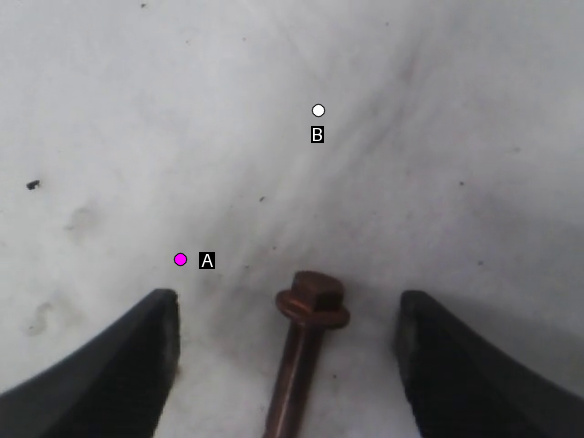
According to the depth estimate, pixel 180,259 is 14 centimetres from the camera.
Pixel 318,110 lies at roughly 13 centimetres from the camera.
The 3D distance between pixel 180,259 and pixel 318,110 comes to 6 centimetres.
